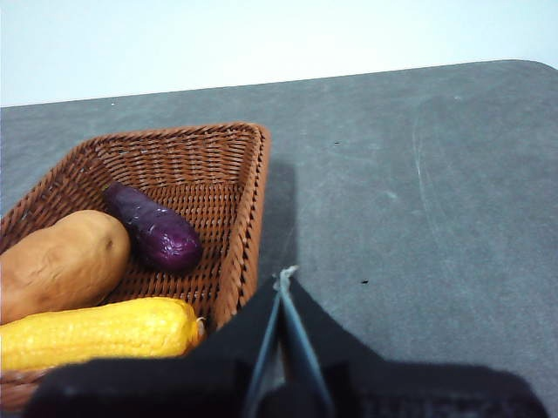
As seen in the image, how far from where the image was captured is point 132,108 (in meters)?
0.669

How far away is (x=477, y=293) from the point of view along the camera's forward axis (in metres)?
0.270

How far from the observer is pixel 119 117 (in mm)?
637

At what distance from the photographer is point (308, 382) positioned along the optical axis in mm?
84

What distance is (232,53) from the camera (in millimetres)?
689

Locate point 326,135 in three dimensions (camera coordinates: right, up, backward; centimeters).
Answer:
(5.2, 9.3, -50.6)

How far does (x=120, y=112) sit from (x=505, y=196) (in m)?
0.579

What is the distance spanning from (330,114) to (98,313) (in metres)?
0.430

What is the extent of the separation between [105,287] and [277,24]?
21.70 inches

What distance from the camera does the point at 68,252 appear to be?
0.792 feet

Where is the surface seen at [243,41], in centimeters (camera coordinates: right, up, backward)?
(-7.2, 28.6, -67.7)

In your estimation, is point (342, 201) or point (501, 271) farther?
point (342, 201)

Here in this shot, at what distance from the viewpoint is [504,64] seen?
26.63 inches

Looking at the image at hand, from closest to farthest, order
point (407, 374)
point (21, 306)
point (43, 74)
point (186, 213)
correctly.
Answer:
point (407, 374) < point (21, 306) < point (186, 213) < point (43, 74)

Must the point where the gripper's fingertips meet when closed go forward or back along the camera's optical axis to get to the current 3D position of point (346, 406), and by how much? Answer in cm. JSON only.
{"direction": "back", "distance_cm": 7.7}

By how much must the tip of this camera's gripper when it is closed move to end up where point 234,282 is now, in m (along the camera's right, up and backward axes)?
(-0.028, -0.015, -0.082)

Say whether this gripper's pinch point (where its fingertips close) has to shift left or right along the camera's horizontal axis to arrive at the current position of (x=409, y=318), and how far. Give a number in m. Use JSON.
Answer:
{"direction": "right", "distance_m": 0.081}

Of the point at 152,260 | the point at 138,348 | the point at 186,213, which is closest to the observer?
the point at 138,348

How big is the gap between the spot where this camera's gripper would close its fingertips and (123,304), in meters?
0.129

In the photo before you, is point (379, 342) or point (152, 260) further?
point (152, 260)

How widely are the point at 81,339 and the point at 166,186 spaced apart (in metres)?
0.224

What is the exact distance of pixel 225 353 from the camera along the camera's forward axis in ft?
0.263

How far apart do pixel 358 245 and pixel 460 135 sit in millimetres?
235

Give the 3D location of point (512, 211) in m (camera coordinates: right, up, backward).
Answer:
(0.195, -0.003, -0.340)

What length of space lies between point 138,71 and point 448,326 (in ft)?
2.194

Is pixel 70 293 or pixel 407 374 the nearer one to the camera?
pixel 407 374

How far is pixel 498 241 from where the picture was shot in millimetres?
310
